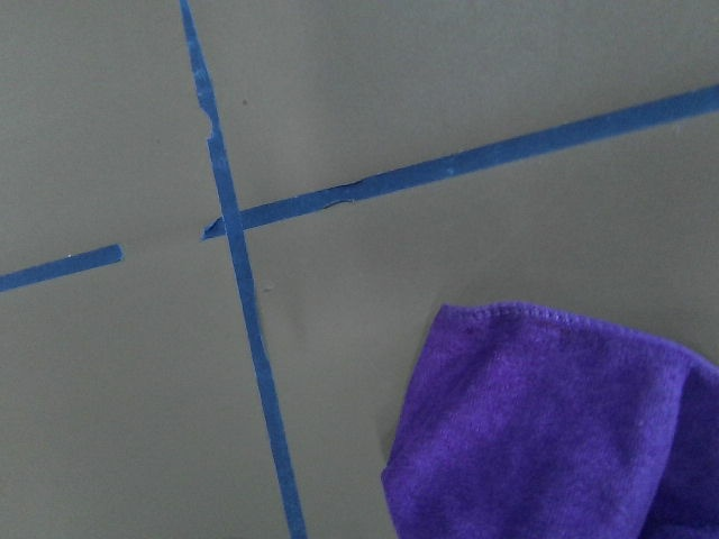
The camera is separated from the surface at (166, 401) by 28.3 cm.
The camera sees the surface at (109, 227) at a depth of 28.7 cm.
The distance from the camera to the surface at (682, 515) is 20.3 cm.
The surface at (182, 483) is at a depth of 28.4 cm.
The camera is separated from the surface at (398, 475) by 22.2 cm.
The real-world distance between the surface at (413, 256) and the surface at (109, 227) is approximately 17.1 cm.
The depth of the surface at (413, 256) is 24.0 cm.
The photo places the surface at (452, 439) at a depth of 21.8 cm.
